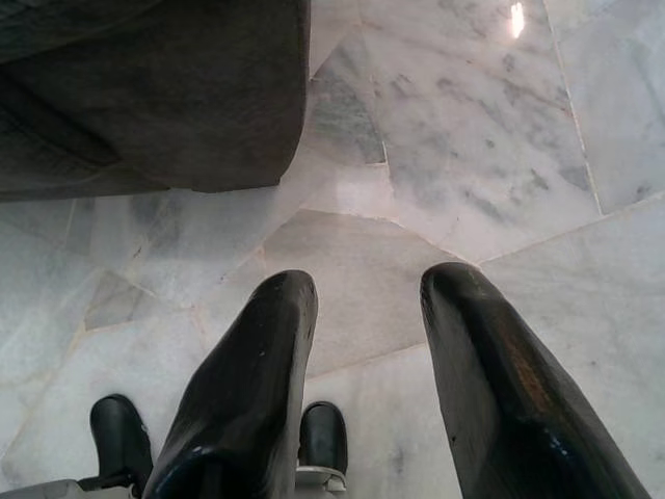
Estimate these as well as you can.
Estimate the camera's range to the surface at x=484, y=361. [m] About 0.065 m.
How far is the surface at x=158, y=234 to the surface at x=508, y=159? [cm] They're about 59.1 cm apart.
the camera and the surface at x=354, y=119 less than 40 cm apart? No
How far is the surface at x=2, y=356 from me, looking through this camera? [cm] Approximately 66.3 cm.
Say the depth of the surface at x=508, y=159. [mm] 704 mm.
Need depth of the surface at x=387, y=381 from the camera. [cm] 64.7 cm or so.
